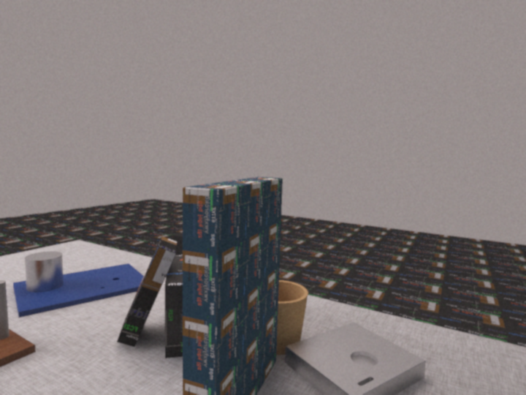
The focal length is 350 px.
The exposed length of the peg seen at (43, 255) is 2.1 inches.
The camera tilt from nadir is 83°.
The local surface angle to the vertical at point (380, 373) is 90°.
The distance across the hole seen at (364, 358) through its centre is 1.1 inches.
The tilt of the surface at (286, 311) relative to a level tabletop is 85°.
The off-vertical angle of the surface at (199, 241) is 0°.
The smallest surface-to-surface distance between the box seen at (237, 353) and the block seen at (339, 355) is 0.4 inches.
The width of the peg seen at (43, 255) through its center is 2.1 inches.
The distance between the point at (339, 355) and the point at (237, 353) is 5.8 inches.
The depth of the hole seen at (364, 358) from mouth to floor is 0.2 inches.
